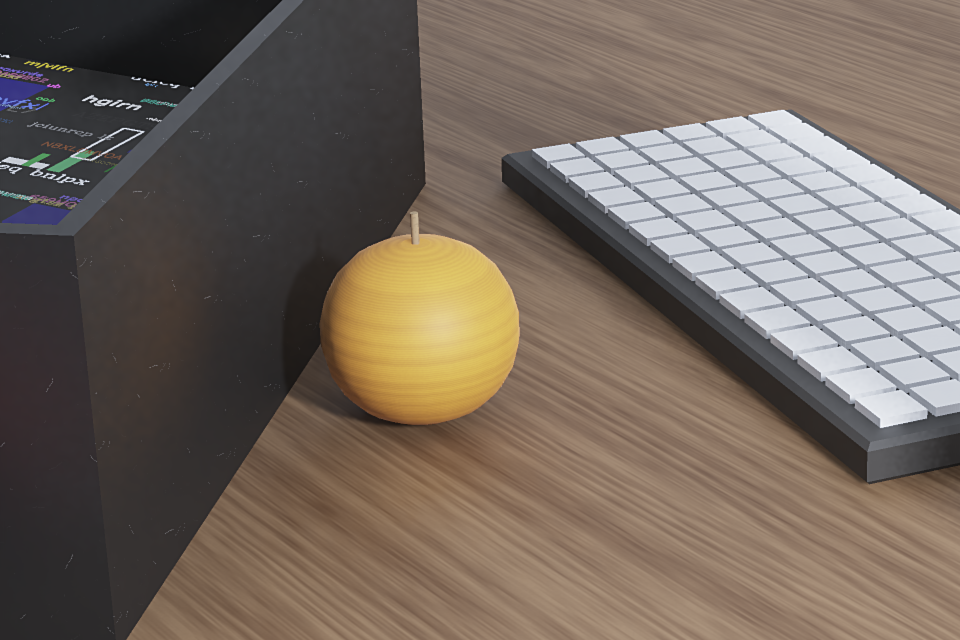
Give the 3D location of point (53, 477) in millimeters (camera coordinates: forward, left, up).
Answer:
(671, 112, -41)

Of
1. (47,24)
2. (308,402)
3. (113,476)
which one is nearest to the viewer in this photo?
(113,476)

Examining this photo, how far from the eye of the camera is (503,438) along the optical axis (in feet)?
2.641

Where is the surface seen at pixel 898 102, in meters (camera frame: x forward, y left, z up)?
(1.106, -0.181, 0.094)

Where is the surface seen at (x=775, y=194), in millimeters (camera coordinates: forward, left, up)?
(954, -110, 47)

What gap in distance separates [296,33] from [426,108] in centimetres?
29.1

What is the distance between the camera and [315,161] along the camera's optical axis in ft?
2.838

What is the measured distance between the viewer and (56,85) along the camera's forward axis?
954mm

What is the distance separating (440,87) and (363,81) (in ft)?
0.751

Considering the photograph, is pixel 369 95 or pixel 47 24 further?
pixel 47 24

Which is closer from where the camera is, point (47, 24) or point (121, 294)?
point (121, 294)

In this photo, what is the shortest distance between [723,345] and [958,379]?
84 mm

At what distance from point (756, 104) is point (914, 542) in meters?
0.412

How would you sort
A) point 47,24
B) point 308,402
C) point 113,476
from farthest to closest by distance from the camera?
point 47,24 > point 308,402 > point 113,476

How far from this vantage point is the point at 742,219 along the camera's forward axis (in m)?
0.931

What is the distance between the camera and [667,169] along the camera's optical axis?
98.5 centimetres

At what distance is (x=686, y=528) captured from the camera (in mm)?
744

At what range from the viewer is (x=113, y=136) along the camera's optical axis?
0.903 meters

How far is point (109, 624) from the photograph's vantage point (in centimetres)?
68.5

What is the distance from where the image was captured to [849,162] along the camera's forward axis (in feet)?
3.230

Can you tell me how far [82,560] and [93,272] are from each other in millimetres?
79

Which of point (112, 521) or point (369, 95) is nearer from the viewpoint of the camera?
point (112, 521)

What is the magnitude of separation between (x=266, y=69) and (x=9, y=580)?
0.198m
